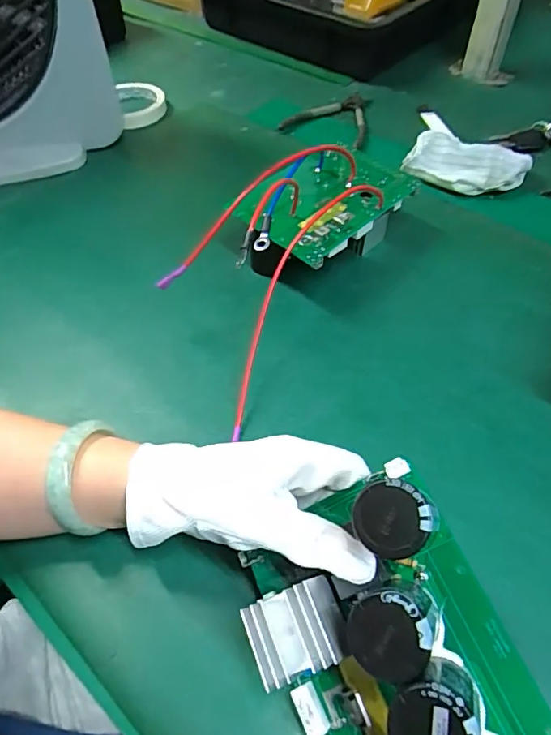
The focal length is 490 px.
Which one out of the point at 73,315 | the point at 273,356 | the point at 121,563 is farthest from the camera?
the point at 73,315

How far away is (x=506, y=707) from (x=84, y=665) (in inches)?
8.71

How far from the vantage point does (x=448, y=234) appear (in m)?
0.501

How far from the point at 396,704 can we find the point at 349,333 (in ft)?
0.930

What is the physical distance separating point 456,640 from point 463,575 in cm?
3.0

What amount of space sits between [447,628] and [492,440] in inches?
6.31

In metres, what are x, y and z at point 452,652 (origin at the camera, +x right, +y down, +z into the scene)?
(0.086, 0.138, 0.238)

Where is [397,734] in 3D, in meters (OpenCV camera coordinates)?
(0.048, 0.145, 0.194)

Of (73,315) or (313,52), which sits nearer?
(73,315)

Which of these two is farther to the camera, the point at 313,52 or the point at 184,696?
the point at 313,52

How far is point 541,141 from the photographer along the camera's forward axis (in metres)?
0.601

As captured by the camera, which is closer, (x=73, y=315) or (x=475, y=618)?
(x=475, y=618)

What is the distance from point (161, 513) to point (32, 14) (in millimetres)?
520

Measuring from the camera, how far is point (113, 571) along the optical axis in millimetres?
308

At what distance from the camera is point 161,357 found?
0.424 m

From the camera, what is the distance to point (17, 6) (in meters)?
0.489

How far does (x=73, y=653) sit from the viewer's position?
0.931ft

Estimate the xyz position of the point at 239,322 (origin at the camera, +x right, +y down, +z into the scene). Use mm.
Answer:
(-32, -40, 439)

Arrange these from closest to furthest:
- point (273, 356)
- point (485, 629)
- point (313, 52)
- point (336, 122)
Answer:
point (485, 629)
point (273, 356)
point (336, 122)
point (313, 52)

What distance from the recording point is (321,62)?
0.734 m

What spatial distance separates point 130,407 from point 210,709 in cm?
21.5

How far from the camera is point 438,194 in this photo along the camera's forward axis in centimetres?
53.9

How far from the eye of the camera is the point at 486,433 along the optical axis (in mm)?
366
